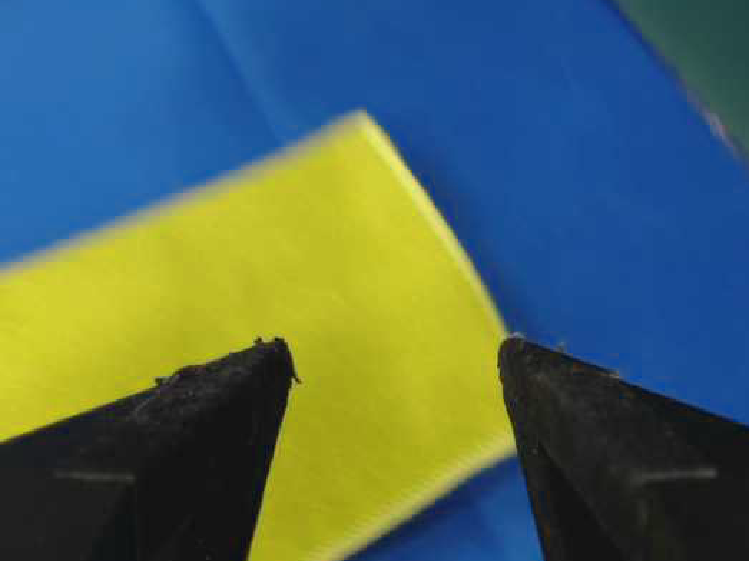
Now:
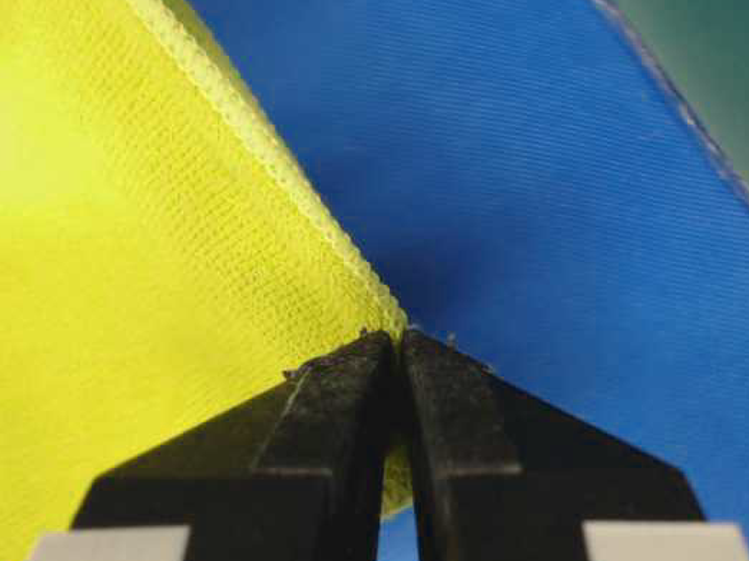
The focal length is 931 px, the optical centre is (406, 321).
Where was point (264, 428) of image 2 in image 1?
on the gripper
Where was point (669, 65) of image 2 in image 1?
out of view
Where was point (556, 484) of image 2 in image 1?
on the gripper
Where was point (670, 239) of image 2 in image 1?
out of view
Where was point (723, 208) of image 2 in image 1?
out of view
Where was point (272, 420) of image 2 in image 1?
on the gripper
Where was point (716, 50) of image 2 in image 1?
out of view
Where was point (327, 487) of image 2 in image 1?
on the gripper
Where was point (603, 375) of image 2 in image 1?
out of view
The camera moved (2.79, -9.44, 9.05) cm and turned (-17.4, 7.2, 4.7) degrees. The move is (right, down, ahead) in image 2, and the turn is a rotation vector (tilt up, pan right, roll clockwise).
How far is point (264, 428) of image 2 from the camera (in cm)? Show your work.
Same point in image 1: it moves with the camera, so can't triangulate
Estimated depth ≈ 10.3 cm
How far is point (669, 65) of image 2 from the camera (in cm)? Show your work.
Same point in image 1: out of view, so can't triangulate
Estimated depth ≈ 26.0 cm
